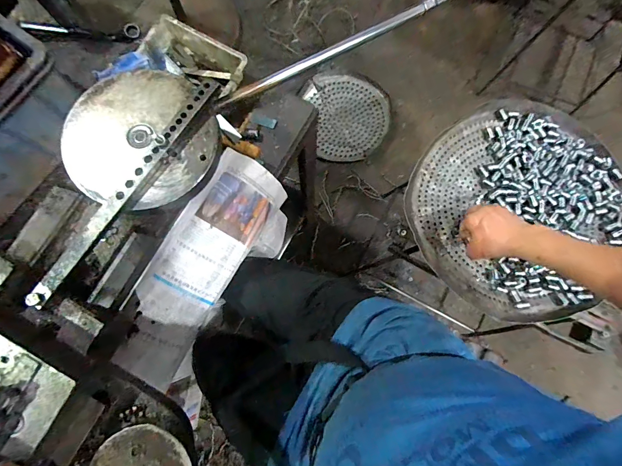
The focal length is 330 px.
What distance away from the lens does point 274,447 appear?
0.491m

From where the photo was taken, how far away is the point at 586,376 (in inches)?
45.14

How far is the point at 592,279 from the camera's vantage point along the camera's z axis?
365 millimetres

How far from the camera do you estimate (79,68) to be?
0.609 m

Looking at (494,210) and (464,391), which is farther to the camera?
(494,210)

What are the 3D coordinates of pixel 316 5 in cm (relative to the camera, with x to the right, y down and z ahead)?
(2.3, -99.0, 147.2)

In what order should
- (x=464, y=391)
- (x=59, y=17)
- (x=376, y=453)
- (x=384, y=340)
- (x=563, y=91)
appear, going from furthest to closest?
(x=563, y=91) > (x=59, y=17) > (x=384, y=340) > (x=464, y=391) > (x=376, y=453)

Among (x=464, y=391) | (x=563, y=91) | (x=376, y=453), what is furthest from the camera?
(x=563, y=91)

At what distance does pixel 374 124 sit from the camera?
135.9 centimetres

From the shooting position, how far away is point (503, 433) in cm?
20.7

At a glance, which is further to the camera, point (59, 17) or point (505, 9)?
point (505, 9)

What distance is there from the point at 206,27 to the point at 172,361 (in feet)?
4.689

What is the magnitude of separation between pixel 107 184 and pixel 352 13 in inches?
57.59

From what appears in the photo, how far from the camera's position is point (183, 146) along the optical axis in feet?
1.370

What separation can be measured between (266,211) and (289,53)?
1.144 metres

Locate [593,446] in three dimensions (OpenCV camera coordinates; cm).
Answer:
(15.2, 11.5, 17.4)

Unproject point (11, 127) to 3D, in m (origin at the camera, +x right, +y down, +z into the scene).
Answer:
(-0.427, -0.150, 0.477)

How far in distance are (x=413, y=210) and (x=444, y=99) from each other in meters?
1.043

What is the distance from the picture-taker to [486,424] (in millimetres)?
221

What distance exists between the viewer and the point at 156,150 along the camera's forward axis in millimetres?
404

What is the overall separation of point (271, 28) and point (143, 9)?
0.508 metres

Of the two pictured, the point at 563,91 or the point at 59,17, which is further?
the point at 563,91

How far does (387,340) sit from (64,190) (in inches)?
18.81
